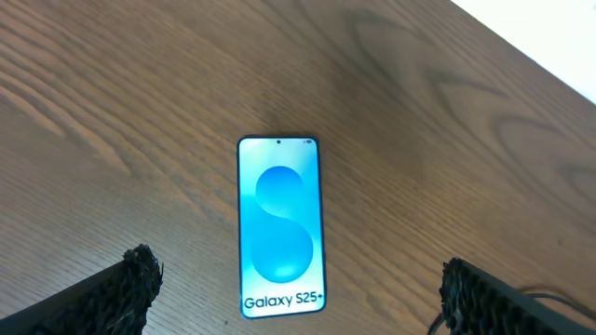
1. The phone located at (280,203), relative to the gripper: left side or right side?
Left.
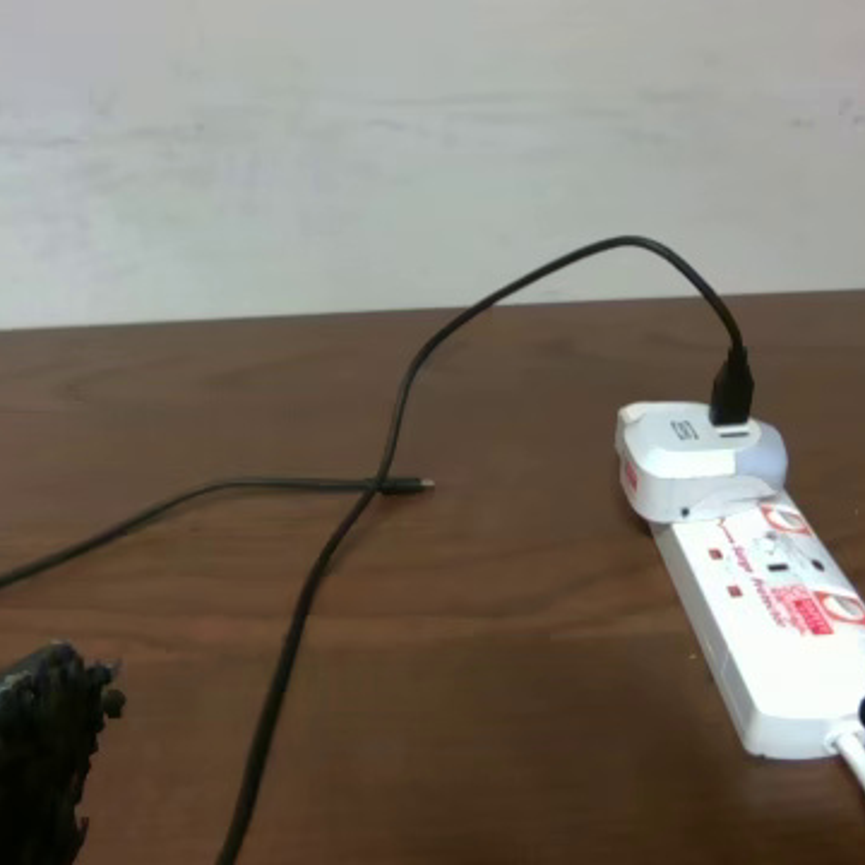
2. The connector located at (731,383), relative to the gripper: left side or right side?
Right.
